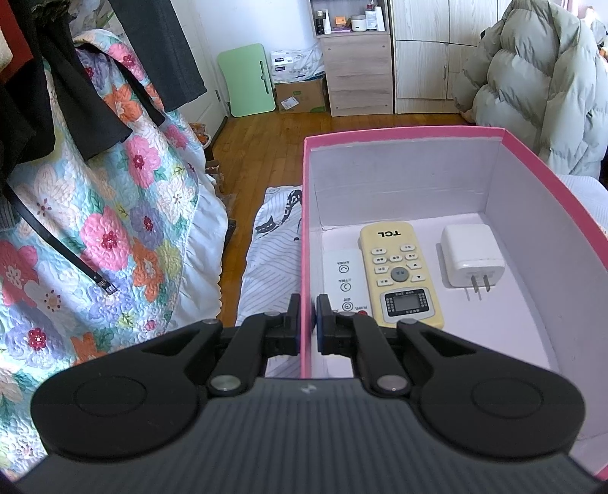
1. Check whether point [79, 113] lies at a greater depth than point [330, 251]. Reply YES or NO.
YES
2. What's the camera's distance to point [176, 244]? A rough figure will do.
90 cm
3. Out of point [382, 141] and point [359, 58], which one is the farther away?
point [359, 58]
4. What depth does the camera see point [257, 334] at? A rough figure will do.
8 cm
